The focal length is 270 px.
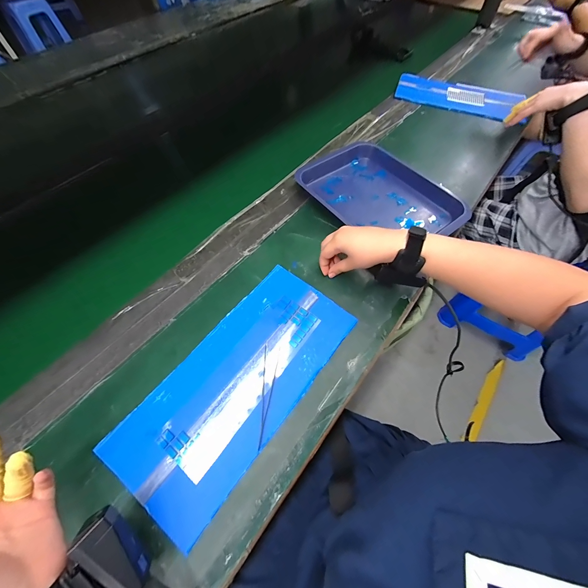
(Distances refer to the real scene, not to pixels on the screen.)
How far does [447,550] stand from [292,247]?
402mm

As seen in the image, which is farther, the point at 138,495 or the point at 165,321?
the point at 165,321

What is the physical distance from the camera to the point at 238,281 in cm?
43.4

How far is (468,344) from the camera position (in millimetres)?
1175

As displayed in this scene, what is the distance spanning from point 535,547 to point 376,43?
1.33 meters

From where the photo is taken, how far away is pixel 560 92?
52.3 centimetres

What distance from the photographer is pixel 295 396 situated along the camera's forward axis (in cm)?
34.5

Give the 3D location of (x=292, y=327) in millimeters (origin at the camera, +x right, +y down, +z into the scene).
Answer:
(-2, 49, 385)

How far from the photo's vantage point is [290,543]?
33.6 cm

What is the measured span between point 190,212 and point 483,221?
0.92 meters

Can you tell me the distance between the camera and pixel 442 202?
0.52m

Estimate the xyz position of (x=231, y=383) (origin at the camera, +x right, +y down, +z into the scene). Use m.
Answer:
(-0.081, 0.117, 0.349)

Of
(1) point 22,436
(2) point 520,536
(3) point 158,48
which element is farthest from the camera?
(3) point 158,48

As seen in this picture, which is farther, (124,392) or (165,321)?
(165,321)

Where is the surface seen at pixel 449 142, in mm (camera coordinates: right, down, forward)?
(424, -413, 728)

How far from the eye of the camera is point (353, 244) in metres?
0.37

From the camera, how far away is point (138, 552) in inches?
9.43

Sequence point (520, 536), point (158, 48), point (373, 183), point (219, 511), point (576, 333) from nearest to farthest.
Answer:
point (520, 536), point (576, 333), point (219, 511), point (373, 183), point (158, 48)

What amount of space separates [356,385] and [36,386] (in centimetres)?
42.7

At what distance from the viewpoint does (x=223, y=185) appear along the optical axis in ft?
2.87

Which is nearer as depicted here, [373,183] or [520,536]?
[520,536]

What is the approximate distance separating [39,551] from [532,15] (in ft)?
6.80

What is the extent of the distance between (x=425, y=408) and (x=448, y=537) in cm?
100.9
